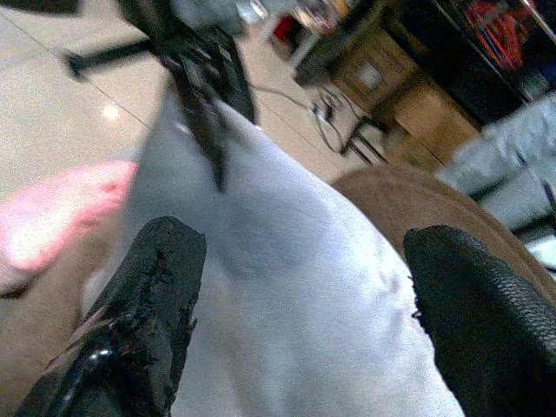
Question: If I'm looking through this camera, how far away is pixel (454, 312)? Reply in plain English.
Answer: In this image, the depth of pixel (454, 312) is roughly 7.7cm.

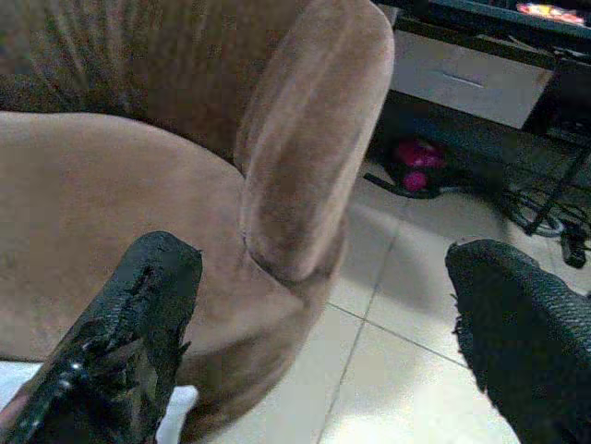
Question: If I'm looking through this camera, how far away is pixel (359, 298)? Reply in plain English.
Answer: In this image, the depth of pixel (359, 298) is roughly 103.6cm.

